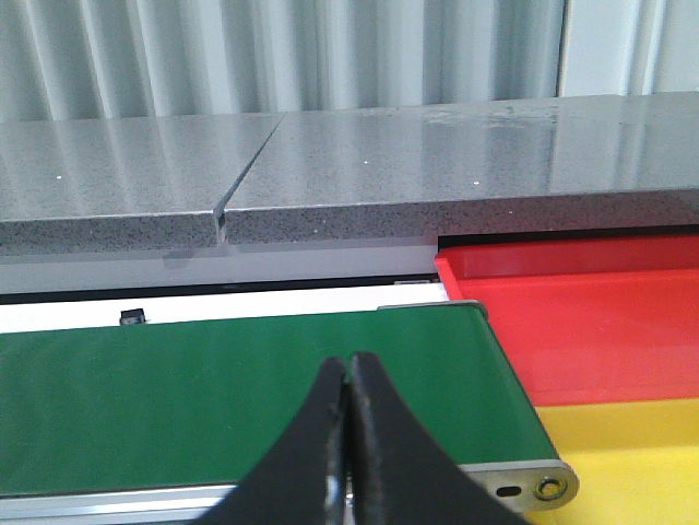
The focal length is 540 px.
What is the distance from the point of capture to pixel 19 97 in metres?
1.094

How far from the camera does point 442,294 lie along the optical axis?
544 mm

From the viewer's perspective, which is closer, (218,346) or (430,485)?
(430,485)

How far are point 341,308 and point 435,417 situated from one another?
251 mm

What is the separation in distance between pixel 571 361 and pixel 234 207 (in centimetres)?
33.6

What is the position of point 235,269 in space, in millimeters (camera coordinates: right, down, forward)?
(-118, 21, 569)

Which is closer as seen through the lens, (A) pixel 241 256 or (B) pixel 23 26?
(A) pixel 241 256

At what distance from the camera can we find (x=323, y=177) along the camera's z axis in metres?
0.621

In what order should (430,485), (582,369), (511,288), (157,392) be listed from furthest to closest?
(511,288)
(582,369)
(157,392)
(430,485)

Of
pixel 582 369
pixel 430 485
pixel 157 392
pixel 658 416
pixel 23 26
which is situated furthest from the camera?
pixel 23 26

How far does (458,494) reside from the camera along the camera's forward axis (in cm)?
6.6

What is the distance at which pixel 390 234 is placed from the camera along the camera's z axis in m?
0.542

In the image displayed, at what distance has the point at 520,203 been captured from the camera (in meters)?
0.528

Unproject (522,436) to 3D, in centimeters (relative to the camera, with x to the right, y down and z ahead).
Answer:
(8.8, 9.3, 27.0)

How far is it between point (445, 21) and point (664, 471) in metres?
0.920

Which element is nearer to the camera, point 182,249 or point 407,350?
point 407,350

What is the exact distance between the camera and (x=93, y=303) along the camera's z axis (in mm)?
566

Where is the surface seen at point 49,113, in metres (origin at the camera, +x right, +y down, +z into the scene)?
(-0.603, -0.276, 1.102)

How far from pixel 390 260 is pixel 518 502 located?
332 mm

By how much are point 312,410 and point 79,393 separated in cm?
28.4

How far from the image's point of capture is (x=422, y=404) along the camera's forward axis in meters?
0.296

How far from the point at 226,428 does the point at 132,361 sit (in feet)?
0.321

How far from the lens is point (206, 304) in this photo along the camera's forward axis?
55.1 cm
